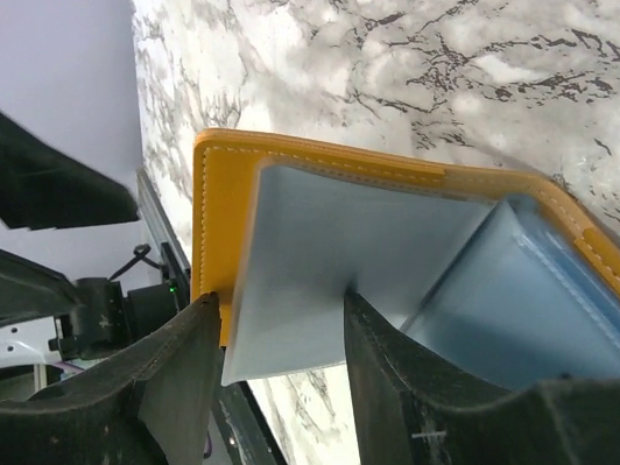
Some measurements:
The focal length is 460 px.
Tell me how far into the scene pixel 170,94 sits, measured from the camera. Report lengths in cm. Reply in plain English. Approximately 45.9 centimeters.
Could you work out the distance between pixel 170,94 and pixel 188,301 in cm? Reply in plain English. It comes to 23.4 centimeters.
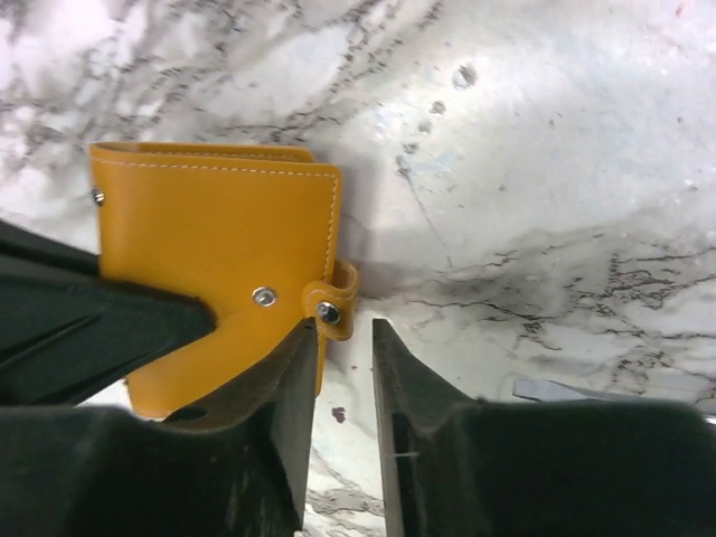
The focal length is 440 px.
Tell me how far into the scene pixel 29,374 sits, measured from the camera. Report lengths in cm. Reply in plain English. Approximately 14.5 centimeters.
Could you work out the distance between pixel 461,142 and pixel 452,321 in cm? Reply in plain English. It comes to 6.6 centimeters.
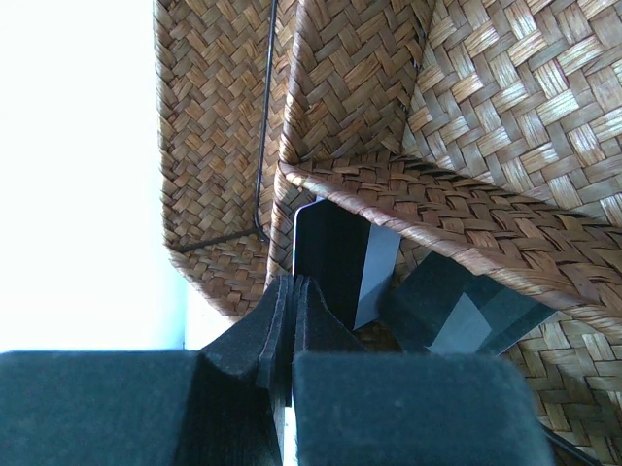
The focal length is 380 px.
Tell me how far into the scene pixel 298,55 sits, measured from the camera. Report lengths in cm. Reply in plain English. Approximately 13.2 centimeters.
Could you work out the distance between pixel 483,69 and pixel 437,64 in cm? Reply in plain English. It comes to 2.2 centimeters.
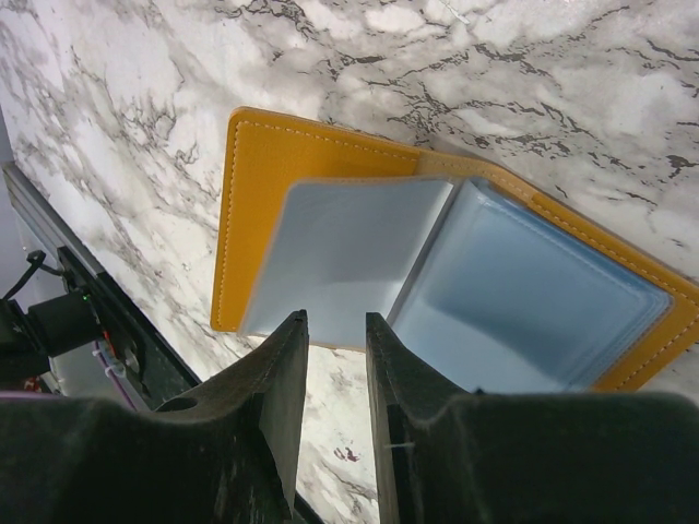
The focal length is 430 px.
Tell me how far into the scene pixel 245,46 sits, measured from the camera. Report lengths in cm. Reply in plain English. Approximately 20.1 centimeters.
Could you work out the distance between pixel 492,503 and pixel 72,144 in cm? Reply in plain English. It comes to 47.7 centimeters.
